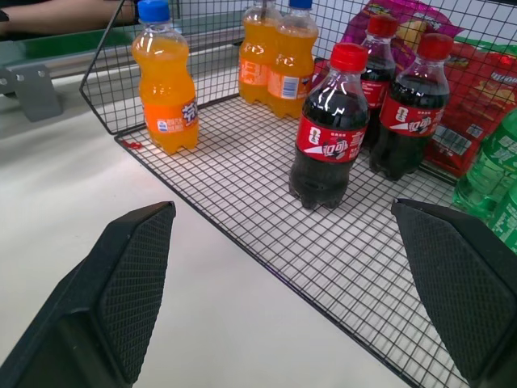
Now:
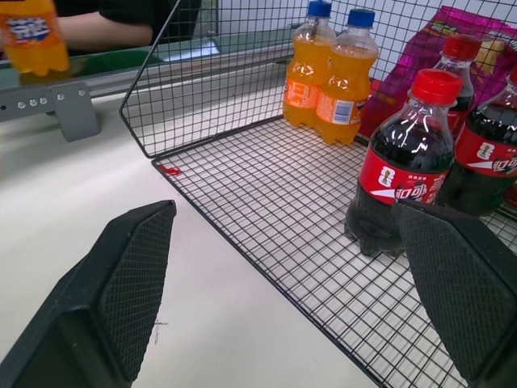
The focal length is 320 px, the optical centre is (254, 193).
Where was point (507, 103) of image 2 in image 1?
[416, 73]
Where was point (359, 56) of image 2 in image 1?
[301, 35]
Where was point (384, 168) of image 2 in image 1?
[312, 128]
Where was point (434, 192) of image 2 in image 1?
[355, 148]
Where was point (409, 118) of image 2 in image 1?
[330, 85]
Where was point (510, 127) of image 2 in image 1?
[417, 93]
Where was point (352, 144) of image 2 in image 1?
hidden
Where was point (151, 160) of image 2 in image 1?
[114, 136]
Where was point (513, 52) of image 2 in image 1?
[431, 31]
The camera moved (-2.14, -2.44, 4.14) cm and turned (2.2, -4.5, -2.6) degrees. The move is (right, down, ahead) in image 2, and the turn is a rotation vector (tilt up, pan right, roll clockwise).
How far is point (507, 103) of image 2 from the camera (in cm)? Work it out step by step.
In image 1: (416, 73)
Lens distortion: small
With the camera's turn undone = (416, 73) rotated by (-2.2, 4.5, 2.6) degrees = (452, 90)
Disparity in x = 452 − 507 = -55 px
Pixels from centre = 452 − 254 = 198 px
Depth = (focal length × move right − pixels from centre × move ahead) ÷ disparity = (320 × (-2.14) − 198 × 4.14) ÷ (-55) = (-684.8 − 819.72) ÷ (-55) = -1504.52 ÷ (-55) = 27.4 cm
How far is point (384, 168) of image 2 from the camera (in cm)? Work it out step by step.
In image 1: (312, 128)
Lens distortion: small
With the camera's turn undone = (312, 128) rotated by (-2.2, 4.5, 2.6) degrees = (341, 143)
Disparity in x = 341 − 384 = -43 px
Pixels from centre = 341 − 254 = 87 px
Depth = (focal length × move right − pixels from centre × move ahead) ÷ disparity = (320 × (-2.14) − 87 × 4.14) ÷ (-43) = (-684.8 − 360.18) ÷ (-43) = -1044.98 ÷ (-43) = 24.3 cm
